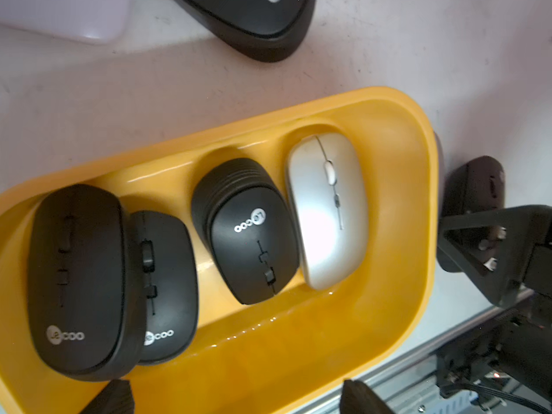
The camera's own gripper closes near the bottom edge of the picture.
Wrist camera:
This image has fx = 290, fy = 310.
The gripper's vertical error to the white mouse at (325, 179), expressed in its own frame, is 2.9 centimeters up.
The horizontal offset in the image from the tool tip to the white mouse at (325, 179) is 6.1 centimeters right.
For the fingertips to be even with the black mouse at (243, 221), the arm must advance 9.6 centimeters.
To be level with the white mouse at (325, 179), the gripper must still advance 12.6 centimeters.
